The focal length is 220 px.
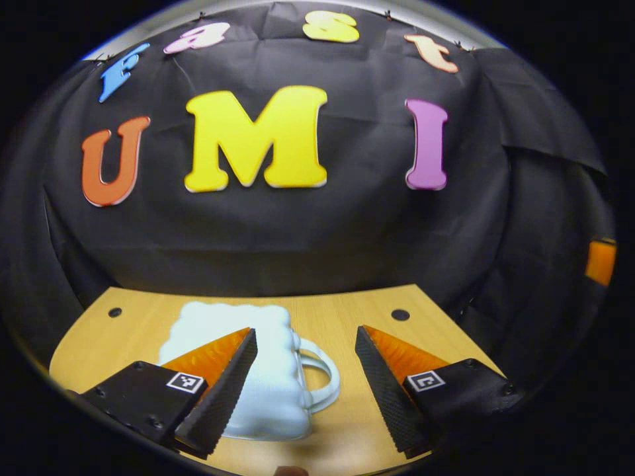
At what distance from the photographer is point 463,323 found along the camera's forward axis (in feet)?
1.90

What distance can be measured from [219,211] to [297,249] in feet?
0.71

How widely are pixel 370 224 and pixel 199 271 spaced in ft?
1.56

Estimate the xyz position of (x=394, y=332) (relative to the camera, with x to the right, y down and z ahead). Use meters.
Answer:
(0.189, 0.259, 0.439)

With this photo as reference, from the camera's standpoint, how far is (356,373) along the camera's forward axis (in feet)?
1.08

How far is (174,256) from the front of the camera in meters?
0.47

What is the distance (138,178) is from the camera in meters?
0.38

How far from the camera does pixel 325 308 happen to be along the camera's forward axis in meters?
0.53

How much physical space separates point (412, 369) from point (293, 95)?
1.850ft

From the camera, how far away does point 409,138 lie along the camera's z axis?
45.7 cm

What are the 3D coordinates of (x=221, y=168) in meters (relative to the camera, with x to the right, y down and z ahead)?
(-0.221, -0.182, 0.424)

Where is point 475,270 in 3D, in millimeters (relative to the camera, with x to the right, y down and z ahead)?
(589, 133, 612)

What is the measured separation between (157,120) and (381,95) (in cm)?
59.8

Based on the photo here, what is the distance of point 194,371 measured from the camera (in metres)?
0.07

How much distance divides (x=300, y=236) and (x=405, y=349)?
425 millimetres

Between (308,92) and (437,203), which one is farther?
(437,203)

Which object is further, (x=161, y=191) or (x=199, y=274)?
(x=199, y=274)

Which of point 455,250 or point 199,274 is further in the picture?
point 455,250

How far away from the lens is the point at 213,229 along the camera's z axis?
46.6 cm

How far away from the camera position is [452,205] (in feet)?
1.77

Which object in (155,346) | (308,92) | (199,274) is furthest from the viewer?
(199,274)

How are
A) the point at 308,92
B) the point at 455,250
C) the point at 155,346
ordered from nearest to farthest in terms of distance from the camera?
the point at 155,346 → the point at 308,92 → the point at 455,250

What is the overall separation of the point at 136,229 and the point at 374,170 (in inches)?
26.19
